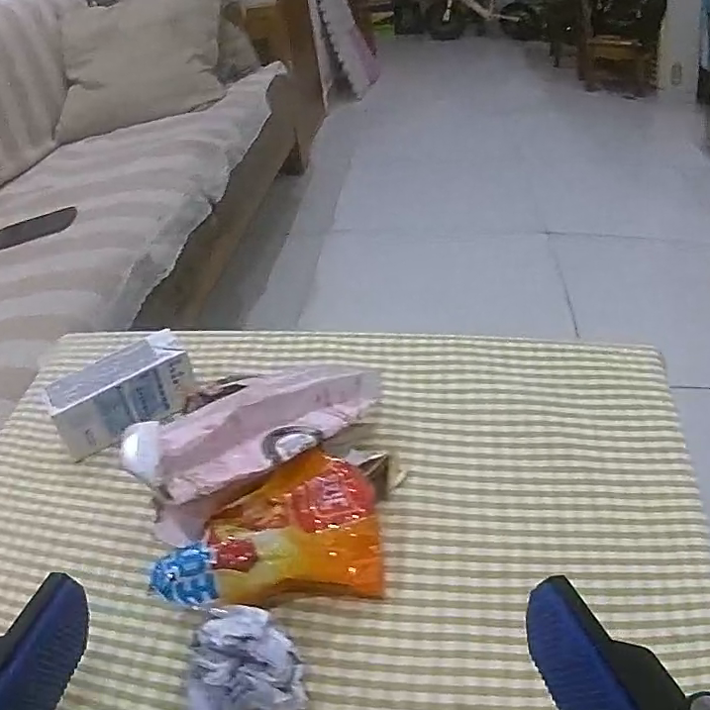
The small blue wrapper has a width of 0.033m.
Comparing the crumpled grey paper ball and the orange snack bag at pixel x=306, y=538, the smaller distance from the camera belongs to the crumpled grey paper ball.
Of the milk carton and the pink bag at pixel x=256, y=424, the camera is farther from the milk carton.
